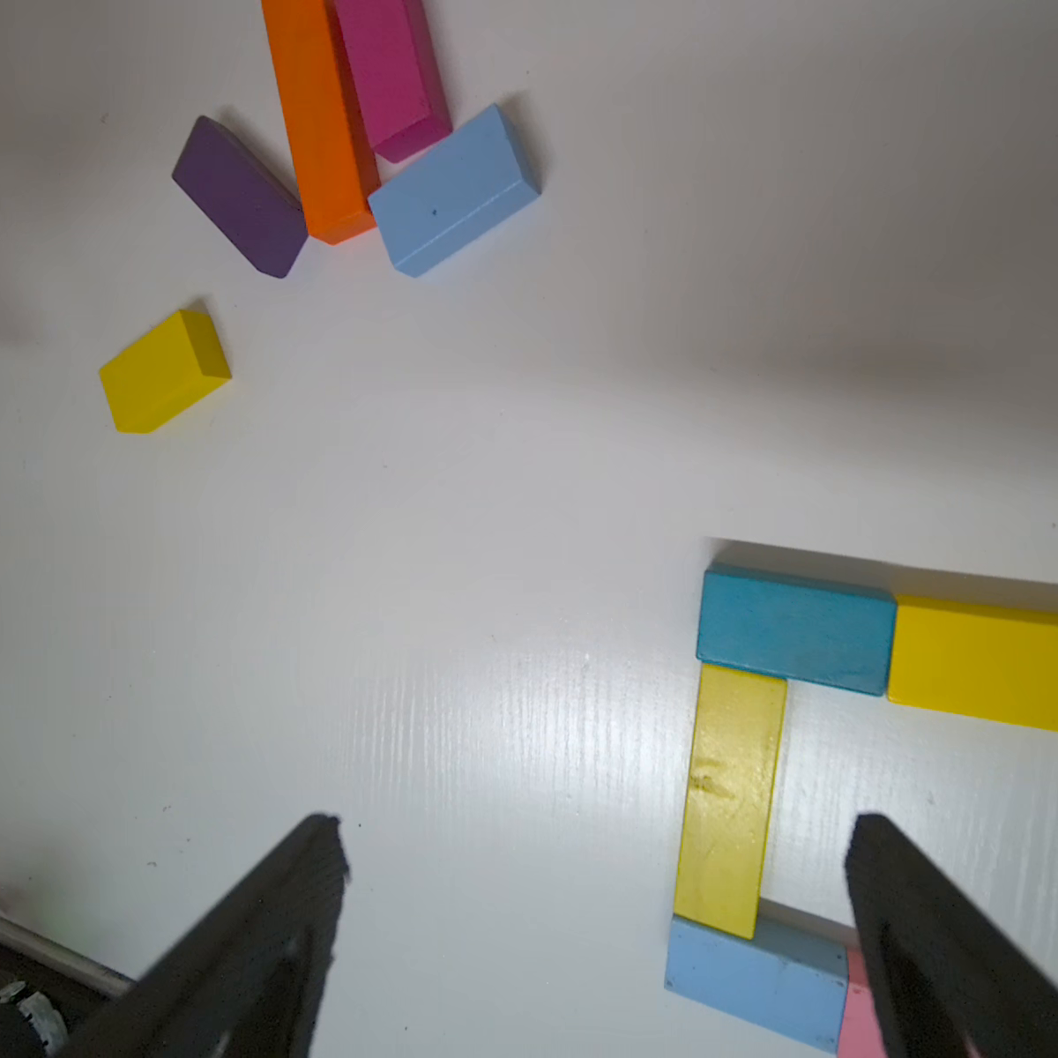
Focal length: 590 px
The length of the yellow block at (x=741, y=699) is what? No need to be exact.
9 centimeters

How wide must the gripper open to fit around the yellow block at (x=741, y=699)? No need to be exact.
3 centimeters

